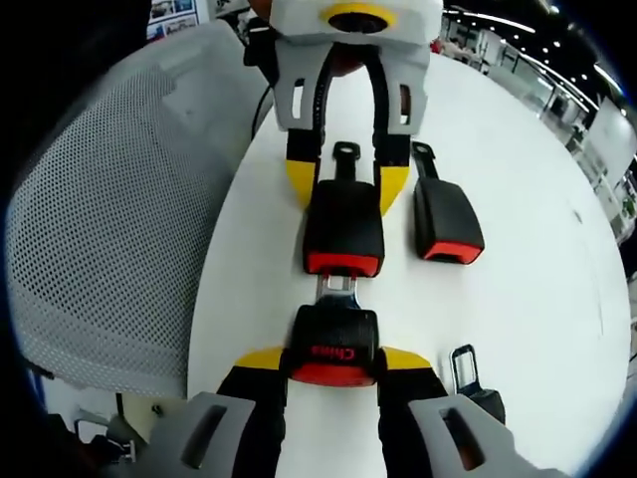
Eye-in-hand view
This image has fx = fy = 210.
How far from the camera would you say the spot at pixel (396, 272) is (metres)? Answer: 0.153 metres or so.
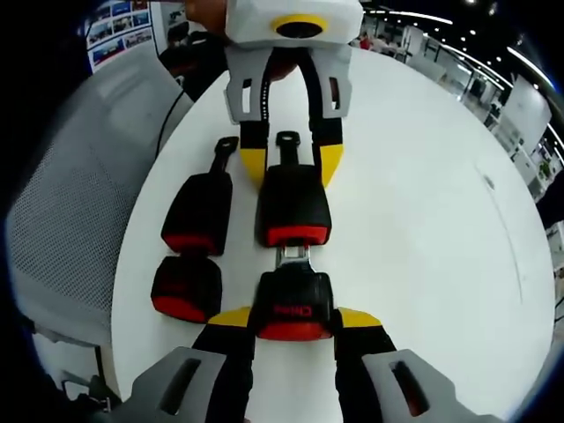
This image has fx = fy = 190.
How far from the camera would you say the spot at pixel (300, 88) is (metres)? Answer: 0.327 metres or so.
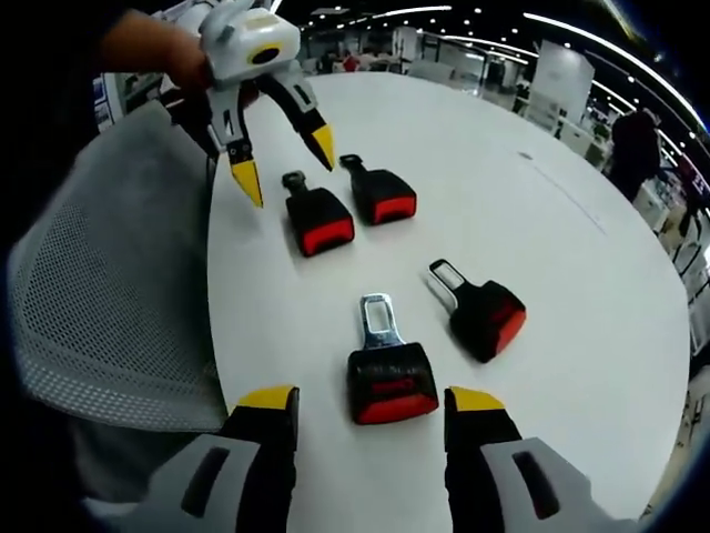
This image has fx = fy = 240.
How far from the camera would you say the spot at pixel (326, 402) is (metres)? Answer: 0.139 metres or so.
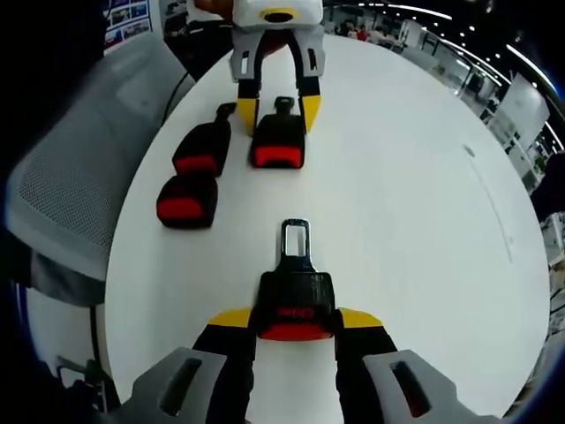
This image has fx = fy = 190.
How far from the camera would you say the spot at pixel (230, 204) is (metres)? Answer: 0.168 metres or so.
